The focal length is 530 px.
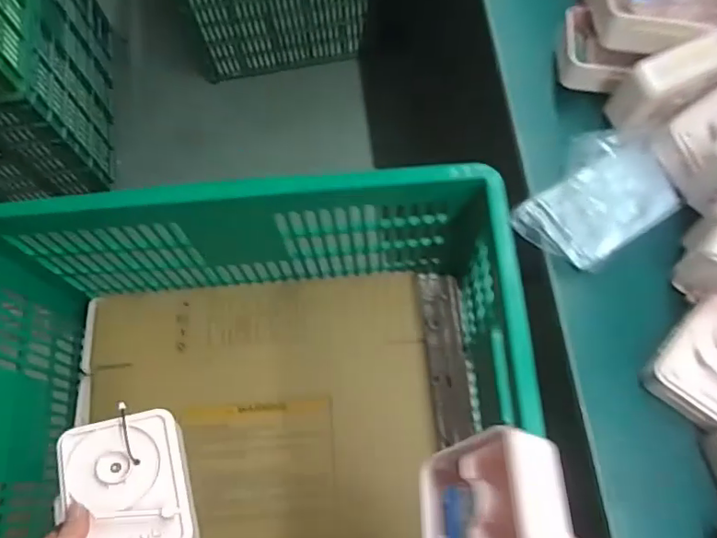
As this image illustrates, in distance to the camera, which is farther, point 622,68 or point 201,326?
point 201,326

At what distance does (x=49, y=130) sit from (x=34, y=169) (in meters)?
0.15

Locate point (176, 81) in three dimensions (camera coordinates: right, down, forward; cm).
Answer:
(-54.4, -54.6, 170.5)

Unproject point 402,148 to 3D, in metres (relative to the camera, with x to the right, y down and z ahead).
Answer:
(0.126, -0.324, 1.544)

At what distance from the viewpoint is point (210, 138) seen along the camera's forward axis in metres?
1.63

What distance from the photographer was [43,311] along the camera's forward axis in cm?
78.8

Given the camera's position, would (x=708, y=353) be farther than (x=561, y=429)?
No

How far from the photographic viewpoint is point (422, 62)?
4.887ft

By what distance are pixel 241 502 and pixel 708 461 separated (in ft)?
1.81

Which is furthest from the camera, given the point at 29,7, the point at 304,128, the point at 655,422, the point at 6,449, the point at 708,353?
the point at 304,128

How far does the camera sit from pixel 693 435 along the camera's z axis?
0.57 metres

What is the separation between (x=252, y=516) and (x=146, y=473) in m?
0.27

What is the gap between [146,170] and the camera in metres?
1.56

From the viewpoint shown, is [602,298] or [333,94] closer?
[602,298]

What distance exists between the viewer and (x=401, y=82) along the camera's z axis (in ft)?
5.08

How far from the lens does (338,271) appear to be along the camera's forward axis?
81.8 centimetres

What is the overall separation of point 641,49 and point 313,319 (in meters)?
0.54

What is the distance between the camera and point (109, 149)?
1.61 m

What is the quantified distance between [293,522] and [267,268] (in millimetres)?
365

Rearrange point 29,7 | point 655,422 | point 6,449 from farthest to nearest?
point 29,7, point 6,449, point 655,422

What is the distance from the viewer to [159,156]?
157.8 cm

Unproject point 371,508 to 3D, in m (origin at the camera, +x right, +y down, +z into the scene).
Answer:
(0.018, 0.323, 0.679)

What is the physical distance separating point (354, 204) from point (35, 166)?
3.626ft
